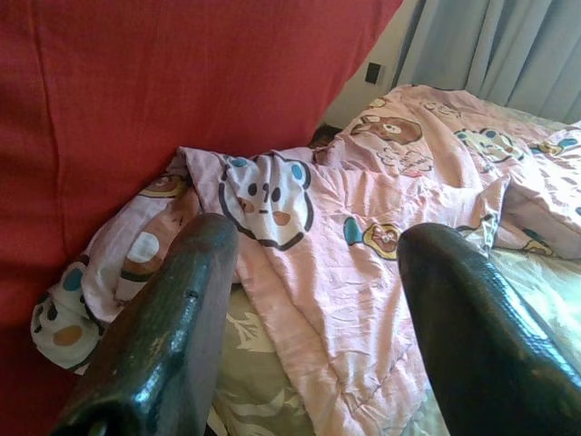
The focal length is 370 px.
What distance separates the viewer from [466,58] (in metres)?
1.439

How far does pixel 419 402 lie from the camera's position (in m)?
0.426

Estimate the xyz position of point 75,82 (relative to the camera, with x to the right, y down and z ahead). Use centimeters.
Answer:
(-20.4, -12.9, 33.8)

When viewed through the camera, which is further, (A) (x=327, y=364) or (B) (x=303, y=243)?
(B) (x=303, y=243)

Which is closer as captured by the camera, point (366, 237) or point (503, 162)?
point (366, 237)

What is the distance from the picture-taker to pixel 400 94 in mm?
1308

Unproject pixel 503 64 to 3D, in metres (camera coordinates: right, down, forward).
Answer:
(0.799, -0.592, 1.376)

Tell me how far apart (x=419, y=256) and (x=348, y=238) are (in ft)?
1.653

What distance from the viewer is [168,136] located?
517 mm

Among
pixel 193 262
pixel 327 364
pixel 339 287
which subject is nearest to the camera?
pixel 193 262

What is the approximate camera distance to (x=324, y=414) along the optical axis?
0.414 metres

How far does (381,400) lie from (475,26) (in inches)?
57.50

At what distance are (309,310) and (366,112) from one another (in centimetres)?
86.5

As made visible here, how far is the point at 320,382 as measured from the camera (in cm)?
43.2

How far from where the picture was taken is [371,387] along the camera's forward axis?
426 mm

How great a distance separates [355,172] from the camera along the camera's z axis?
0.721 metres

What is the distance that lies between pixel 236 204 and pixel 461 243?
493 mm

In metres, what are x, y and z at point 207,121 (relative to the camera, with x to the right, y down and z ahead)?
(-0.132, -0.151, 0.557)

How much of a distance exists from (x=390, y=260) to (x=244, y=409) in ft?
0.995

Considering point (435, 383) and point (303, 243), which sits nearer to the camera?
point (435, 383)

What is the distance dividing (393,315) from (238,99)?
396 mm

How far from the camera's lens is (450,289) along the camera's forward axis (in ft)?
0.239

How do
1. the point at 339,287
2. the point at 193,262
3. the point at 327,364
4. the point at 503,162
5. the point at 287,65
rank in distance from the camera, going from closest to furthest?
1. the point at 193,262
2. the point at 327,364
3. the point at 339,287
4. the point at 287,65
5. the point at 503,162
